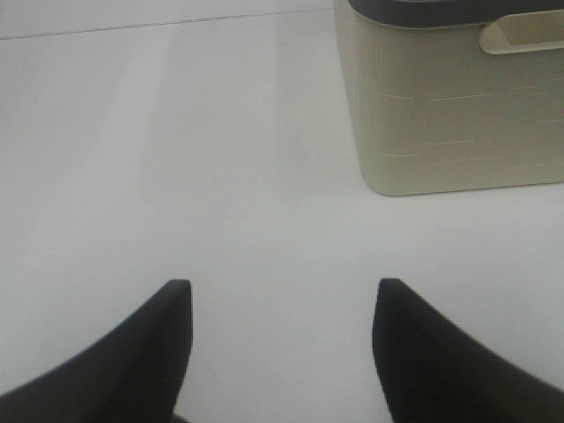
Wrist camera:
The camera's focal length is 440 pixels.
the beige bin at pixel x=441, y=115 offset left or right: Right by 11.9 centimeters
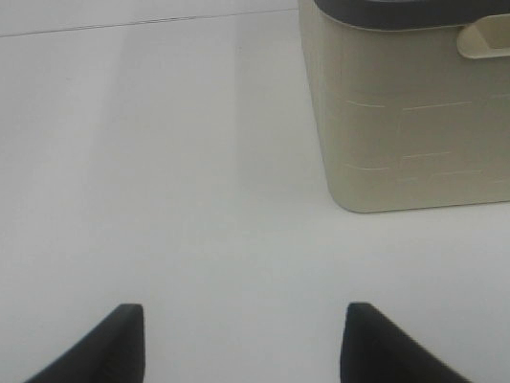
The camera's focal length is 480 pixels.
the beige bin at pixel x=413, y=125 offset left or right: Right by 11.8 centimeters
